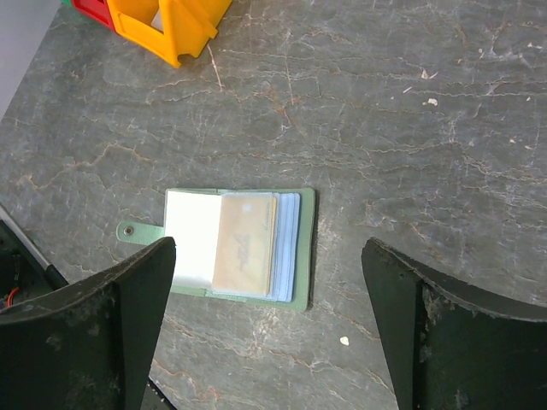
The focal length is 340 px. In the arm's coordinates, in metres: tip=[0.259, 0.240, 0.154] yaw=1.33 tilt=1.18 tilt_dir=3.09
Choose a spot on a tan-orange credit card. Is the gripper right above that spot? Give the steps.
Tan-orange credit card: at (248, 213)
Spot straight below the gripper: (339, 266)
Gap right in the picture ≈ -0.075 m
Gap up in the picture ≈ 0.049 m
Picture right, in the arm's axes = (cos(yaw), sin(yaw)) = (cos(1.33), sin(1.33)) = (0.238, 0.971)
Picture up, in the arm's axes = (-sin(yaw), cos(yaw)) = (-0.971, 0.238)
Move = gap right * picture right + gap up * picture up = -0.075 * (0.238, 0.971) + 0.049 * (-0.971, 0.238) = (-0.065, -0.061) m
Target = tip + move = (0.259, 0.240) + (-0.065, -0.061) = (0.194, 0.179) m
Distance to move = sqrt((-0.065)^2 + (-0.061)^2) = 0.089 m
Lined up (within 0.02 m)? 0.089 >= 0.02, so no
